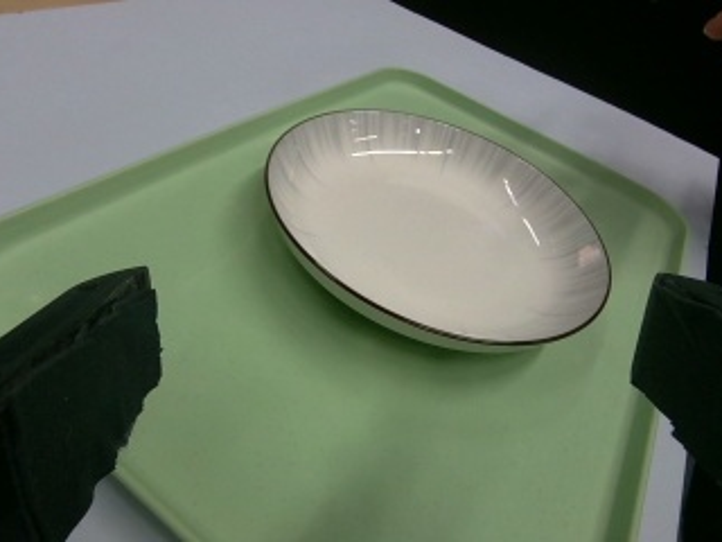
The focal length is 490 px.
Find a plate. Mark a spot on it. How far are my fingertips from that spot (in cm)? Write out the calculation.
Where the fingertips would meet: at (391, 303), depth ≈ 11.4 cm
Plate: at (436, 226), depth ≈ 28.7 cm
Ahead = object depth - fingertip depth = 28.7 - 11.4 = 17.3 cm
Right of the fingertips ≈ 4.1 cm
Down from the fingertips ≈ -3.3 cm
Distance = √(ahead² + right² + down²) = √(17.3² + 4.1² + (-3.3)²) = 18.1 cm
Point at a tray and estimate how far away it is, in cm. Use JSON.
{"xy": [265, 430], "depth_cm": 17.7}
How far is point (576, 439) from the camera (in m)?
0.208
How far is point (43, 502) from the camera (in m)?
0.059
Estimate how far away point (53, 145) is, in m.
0.263
